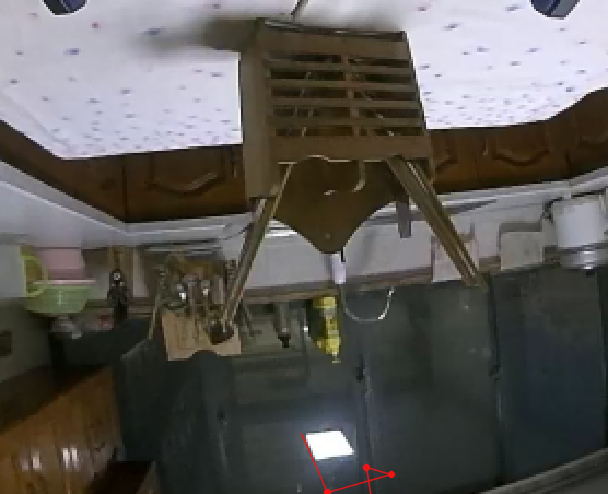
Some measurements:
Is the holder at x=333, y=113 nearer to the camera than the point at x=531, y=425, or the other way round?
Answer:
holder at x=333, y=113
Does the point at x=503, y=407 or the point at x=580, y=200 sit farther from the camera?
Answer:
point at x=503, y=407
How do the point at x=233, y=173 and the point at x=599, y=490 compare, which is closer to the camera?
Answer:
point at x=233, y=173
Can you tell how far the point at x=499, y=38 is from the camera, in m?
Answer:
0.46
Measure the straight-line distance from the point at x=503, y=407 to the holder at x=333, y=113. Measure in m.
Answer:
2.30
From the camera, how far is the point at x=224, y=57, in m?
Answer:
0.44
